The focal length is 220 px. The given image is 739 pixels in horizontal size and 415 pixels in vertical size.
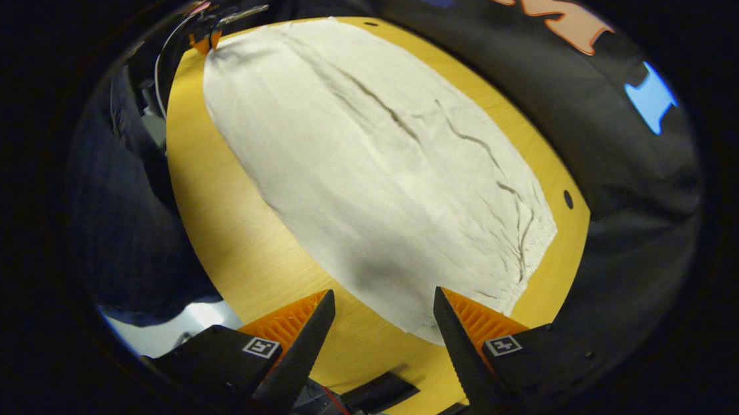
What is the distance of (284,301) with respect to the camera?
0.16 meters

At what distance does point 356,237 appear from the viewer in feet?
0.63

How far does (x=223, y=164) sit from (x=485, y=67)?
65.6cm

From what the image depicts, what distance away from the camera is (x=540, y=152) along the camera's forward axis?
1.255ft

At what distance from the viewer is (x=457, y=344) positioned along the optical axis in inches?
3.22

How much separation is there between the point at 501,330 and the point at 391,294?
117 mm

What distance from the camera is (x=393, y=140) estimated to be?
24.1 centimetres

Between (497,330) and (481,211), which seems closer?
(497,330)

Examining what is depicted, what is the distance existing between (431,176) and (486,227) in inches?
3.90

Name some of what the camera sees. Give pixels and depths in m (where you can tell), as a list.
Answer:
- black cloth wall (622, 152)
- gathered waist (528, 238): 0.233 m

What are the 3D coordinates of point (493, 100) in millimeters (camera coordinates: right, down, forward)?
(308, -309, 403)

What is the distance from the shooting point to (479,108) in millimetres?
338

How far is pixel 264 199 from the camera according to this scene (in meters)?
0.18

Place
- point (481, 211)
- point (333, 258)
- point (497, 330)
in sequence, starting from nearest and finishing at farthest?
point (497, 330)
point (333, 258)
point (481, 211)

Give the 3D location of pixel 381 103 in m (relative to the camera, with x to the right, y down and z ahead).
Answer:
(0.014, -0.163, 0.262)

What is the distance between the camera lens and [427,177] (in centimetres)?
23.5

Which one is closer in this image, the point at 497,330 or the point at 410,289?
the point at 497,330

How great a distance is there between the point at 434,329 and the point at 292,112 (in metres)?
0.32
